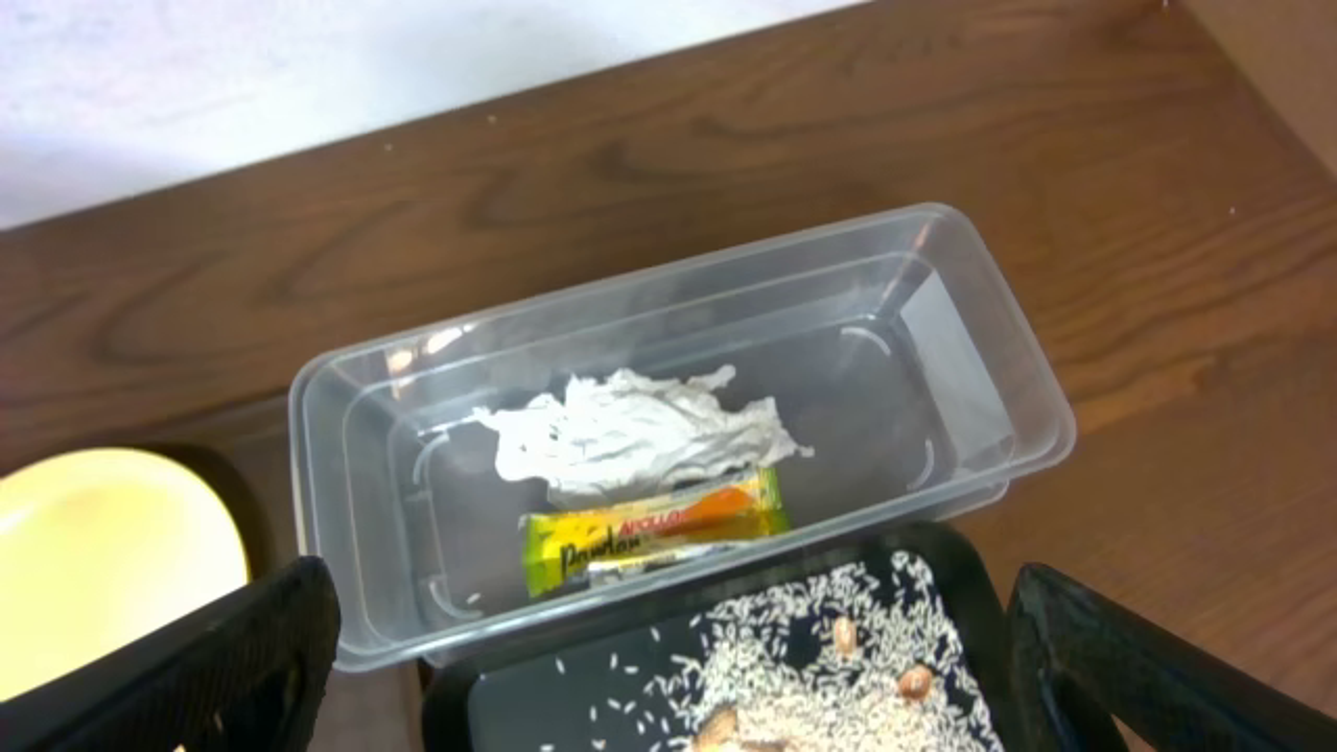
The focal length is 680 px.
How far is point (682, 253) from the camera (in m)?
0.437
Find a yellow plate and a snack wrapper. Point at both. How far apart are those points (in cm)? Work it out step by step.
Yellow plate: pixel (122, 554), depth ~ 36.0 cm
Snack wrapper: pixel (629, 533), depth ~ 34.3 cm
Gap in the image plane ~ 27.4 cm
Depth gap = 36.0 - 34.3 = 1.7 cm
Straight-line distance = sqrt(gap in the image plane**2 + depth gap**2) = sqrt(27.4**2 + 1.7**2) = 27.5 cm
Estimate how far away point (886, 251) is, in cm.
35.1
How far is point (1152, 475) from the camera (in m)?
0.387
